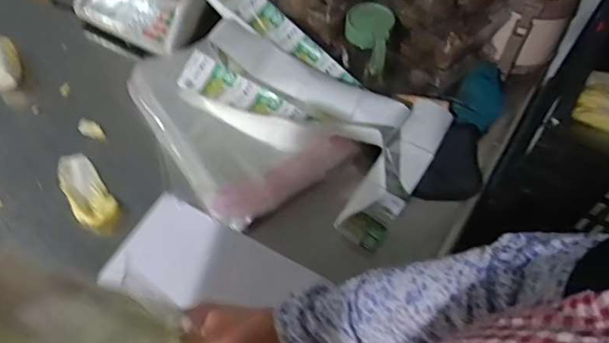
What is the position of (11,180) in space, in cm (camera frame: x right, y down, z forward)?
(-43.2, 1.4, 69.0)

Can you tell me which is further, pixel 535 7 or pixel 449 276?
pixel 535 7

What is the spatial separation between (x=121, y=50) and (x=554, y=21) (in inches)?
28.15

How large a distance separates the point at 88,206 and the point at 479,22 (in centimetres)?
62.0

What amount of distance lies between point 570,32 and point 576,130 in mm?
184

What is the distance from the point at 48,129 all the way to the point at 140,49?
20.2 centimetres

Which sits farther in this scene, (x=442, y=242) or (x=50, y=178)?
(x=442, y=242)

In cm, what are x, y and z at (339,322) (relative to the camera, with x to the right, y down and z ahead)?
(2.9, 13.3, 45.3)

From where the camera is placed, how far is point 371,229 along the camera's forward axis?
65.2cm

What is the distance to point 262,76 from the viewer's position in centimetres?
71.5

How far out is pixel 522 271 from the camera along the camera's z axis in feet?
1.253

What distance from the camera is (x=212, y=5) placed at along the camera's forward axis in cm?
75.1

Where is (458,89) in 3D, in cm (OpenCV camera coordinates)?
(23.1, -12.5, 76.9)

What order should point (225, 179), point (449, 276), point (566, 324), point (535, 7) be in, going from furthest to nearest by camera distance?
point (535, 7), point (225, 179), point (449, 276), point (566, 324)

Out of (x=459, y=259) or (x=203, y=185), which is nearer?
(x=459, y=259)

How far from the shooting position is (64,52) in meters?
0.831

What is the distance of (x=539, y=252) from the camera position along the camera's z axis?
0.372 metres

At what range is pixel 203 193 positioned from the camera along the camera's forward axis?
0.665 meters

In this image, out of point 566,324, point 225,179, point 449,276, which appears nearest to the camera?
point 566,324

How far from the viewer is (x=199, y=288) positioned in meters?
0.638

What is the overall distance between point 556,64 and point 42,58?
89.0cm

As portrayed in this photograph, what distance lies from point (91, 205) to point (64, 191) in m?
0.046

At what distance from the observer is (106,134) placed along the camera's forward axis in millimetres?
737
